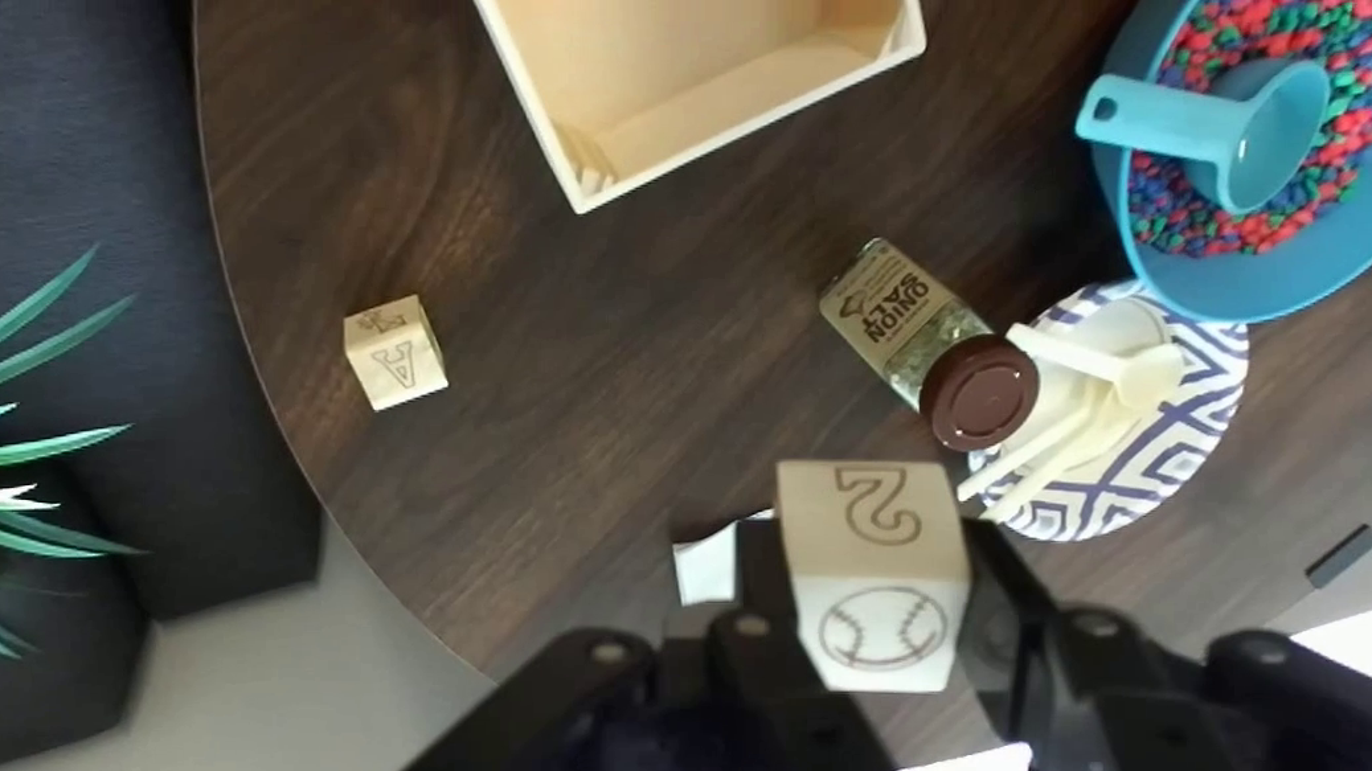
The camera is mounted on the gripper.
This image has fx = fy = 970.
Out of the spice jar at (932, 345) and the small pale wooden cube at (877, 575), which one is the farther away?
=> spice jar
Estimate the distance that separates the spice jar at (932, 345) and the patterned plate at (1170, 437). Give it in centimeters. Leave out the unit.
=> 19.9
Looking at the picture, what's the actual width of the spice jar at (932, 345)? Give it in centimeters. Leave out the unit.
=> 4.2
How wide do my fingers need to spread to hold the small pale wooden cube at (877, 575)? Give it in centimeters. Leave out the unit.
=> 2.9
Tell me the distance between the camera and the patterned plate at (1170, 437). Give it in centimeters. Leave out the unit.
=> 49.6
